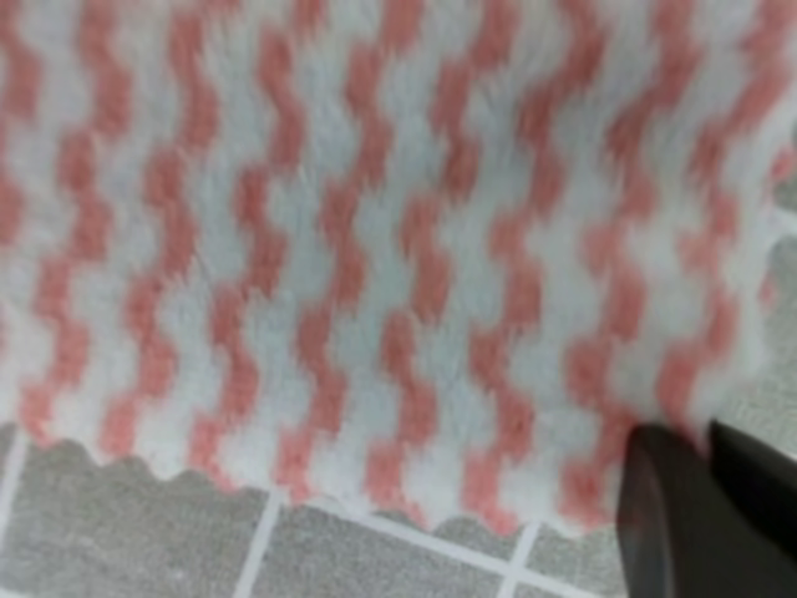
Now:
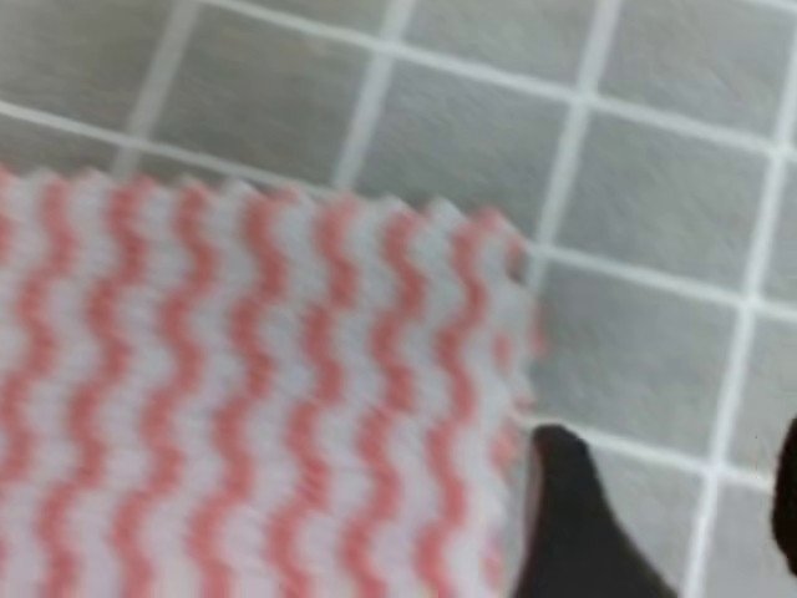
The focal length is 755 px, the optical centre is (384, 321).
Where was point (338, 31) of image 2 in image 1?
out of view
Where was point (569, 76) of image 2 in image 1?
out of view
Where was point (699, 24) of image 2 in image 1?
out of view
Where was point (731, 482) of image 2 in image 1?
out of view
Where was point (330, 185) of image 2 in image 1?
out of view
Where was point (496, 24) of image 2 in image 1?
out of view
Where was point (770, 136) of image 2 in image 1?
out of view
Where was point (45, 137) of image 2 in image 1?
out of view
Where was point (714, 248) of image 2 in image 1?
out of view
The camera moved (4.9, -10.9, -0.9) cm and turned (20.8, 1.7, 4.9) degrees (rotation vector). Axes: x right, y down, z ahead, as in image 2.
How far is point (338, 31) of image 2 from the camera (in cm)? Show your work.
Same point in image 1: out of view, so can't triangulate
Depth by eye ≈ 17.8 cm
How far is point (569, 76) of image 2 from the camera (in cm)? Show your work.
Same point in image 1: out of view, so can't triangulate
Depth by eye ≈ 17.8 cm
